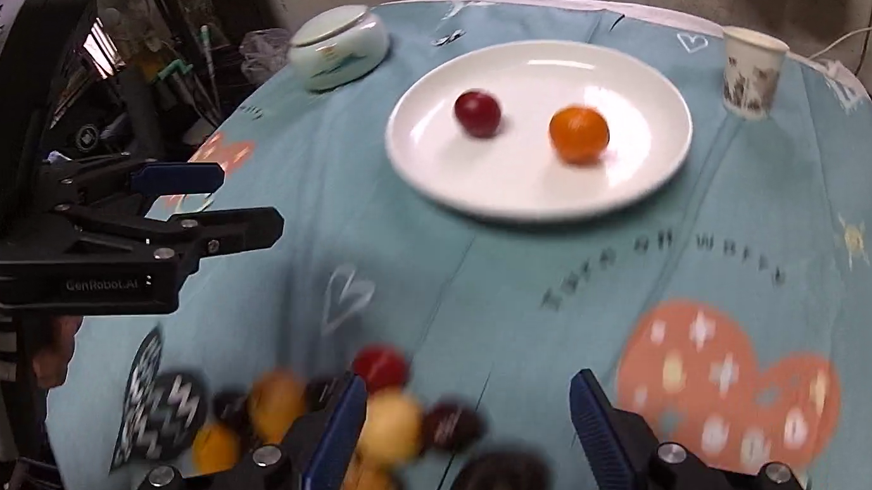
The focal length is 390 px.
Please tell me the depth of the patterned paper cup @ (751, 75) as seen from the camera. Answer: ~9.8 inches
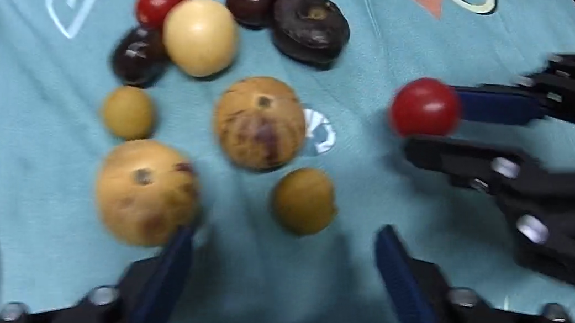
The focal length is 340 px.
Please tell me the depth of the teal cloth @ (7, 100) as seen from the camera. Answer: ~5.9 inches
